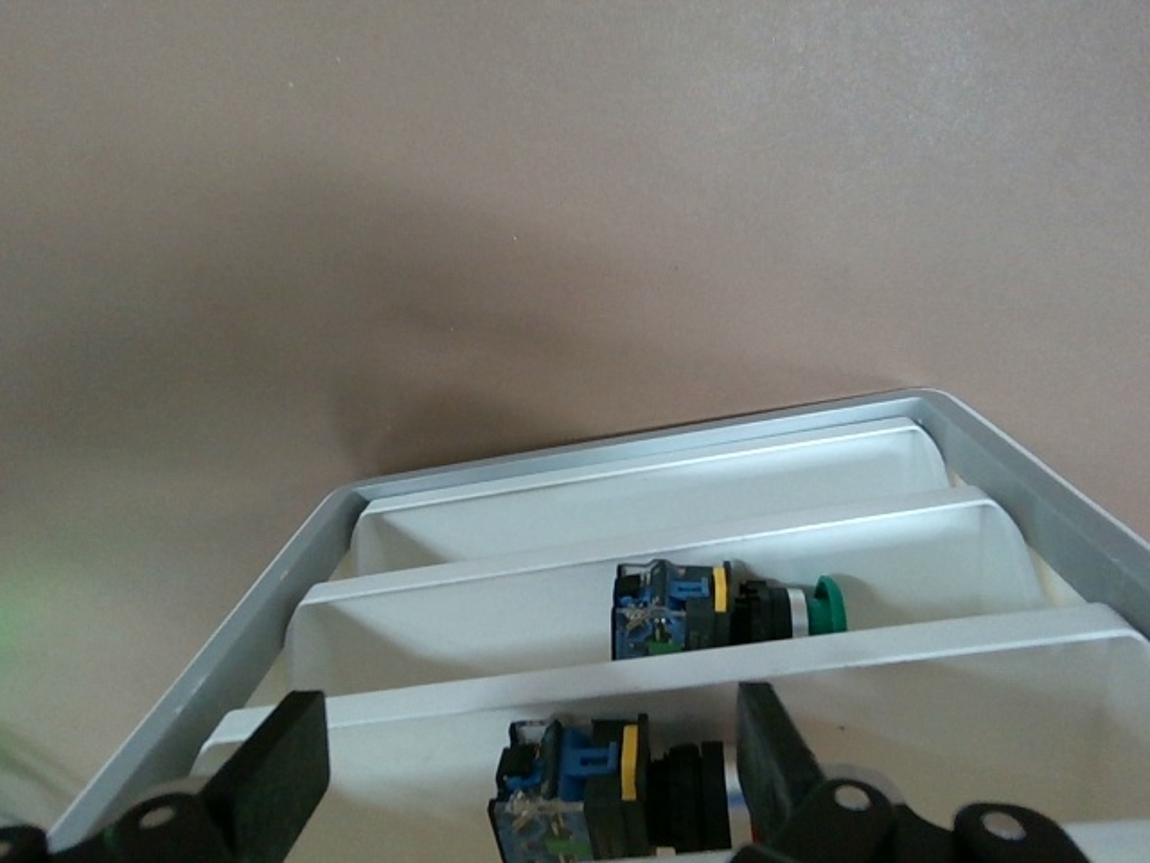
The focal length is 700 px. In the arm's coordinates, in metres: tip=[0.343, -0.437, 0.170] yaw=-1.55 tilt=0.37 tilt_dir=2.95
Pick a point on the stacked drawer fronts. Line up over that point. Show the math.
Stacked drawer fronts: at (649, 667)
Where the gripper would land: (585, 412)
Error right in the image ≈ 0.027 m
Error up in the image ≈ -0.011 m
Image right, in the arm's axes = (cos(yaw), sin(yaw)) = (cos(-1.55), sin(-1.55)) = (0.021, -1.000)
Image up, in the arm's axes = (-sin(yaw), cos(yaw)) = (1.000, 0.021)
Move = error right * image right + error up * image up = 0.027 * (0.021, -1.000) + (-0.011) * (1.000, 0.021) = (-0.010, -0.027) m
Target = tip + move = (0.343, -0.437) + (-0.010, -0.027) = (0.333, -0.464) m
Distance to move = sqrt((-0.010)^2 + (-0.027)^2) = 0.029 m
Already lined up (within 0.02 m)? 0.029 >= 0.02, so no
